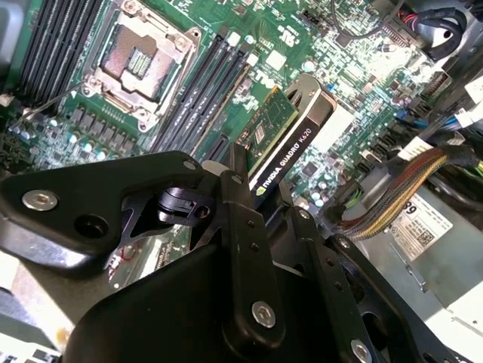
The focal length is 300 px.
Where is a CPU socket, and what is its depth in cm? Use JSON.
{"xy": [146, 60], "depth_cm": 24.9}
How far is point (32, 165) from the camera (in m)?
0.294
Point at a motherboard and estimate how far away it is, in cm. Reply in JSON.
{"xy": [113, 79], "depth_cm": 25.4}
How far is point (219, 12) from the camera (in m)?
0.236
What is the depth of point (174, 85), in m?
0.258
